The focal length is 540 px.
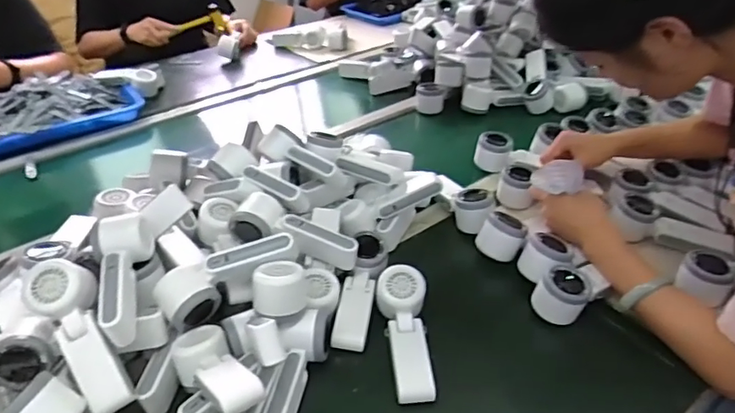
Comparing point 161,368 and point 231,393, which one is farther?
point 161,368

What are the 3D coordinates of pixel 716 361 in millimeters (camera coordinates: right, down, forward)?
(352, 157, 541)

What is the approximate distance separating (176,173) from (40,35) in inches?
40.27

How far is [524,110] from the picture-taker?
113.6cm

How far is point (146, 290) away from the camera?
0.616 m

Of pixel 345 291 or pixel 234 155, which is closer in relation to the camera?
pixel 345 291

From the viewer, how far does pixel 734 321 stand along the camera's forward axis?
54.5 cm

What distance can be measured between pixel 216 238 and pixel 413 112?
60.8cm

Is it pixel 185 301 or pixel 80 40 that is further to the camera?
pixel 80 40

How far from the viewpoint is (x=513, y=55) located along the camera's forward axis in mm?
1213

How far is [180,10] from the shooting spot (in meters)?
1.794

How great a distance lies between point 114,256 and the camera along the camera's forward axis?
22.85 inches

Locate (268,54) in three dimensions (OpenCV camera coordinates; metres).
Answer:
(-0.298, -0.459, 1.619)

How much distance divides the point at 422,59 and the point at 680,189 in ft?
2.179

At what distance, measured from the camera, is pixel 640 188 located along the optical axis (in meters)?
0.802

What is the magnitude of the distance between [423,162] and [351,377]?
0.676 meters

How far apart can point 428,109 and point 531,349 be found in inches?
26.04

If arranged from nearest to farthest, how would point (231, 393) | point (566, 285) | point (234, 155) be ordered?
point (231, 393) → point (566, 285) → point (234, 155)

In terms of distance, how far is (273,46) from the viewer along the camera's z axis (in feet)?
5.347

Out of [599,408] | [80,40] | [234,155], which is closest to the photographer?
[599,408]

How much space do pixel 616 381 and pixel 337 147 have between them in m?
0.494

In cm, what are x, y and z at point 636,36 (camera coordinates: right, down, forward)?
(27.1, -17.1, 54.1)

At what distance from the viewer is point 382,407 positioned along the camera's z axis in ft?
1.878
